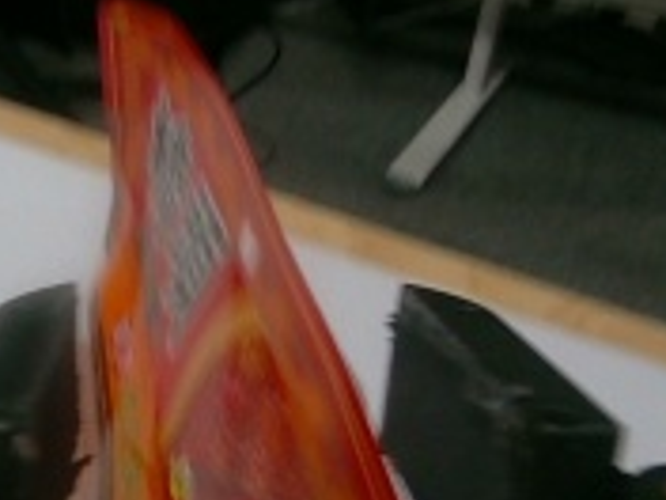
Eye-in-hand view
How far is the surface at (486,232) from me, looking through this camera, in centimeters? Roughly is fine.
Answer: Around 157 centimeters.
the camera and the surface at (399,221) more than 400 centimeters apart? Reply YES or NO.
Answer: NO.
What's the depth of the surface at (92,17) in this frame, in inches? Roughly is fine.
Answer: Roughly 67 inches from the viewpoint.
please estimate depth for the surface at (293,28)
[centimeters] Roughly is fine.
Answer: 211 centimeters from the camera.
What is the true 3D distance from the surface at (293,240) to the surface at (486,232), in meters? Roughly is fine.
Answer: 1.10 meters
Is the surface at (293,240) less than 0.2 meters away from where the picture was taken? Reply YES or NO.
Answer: NO.
